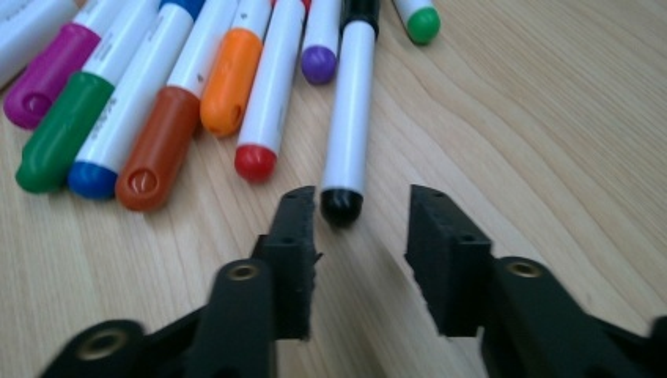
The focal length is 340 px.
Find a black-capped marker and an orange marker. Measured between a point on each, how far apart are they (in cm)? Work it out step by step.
Black-capped marker: pixel (346, 148), depth ≈ 12.0 cm
Orange marker: pixel (230, 84), depth ≈ 13.1 cm
Offset in the image plane ≈ 5.1 cm
Depth offset = 13.1 - 12.0 = 1.1 cm
Distance = sqrt(offset in the image plane^2 + depth offset^2) = sqrt(5.1^2 + 1.1^2) = 5.2 cm
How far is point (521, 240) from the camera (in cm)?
12.2
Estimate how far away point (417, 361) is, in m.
0.10
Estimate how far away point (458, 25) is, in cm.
17.2
